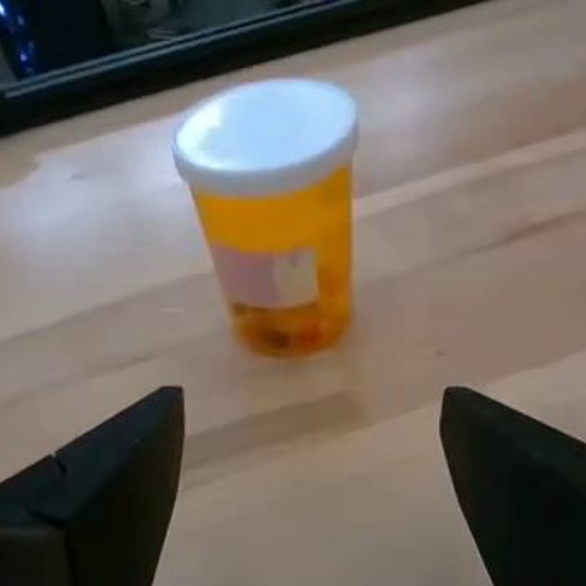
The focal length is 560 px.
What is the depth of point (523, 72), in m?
0.301
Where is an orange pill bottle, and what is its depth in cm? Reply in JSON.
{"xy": [267, 137], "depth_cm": 13.2}
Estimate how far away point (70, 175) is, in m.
0.265
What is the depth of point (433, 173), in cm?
23.8
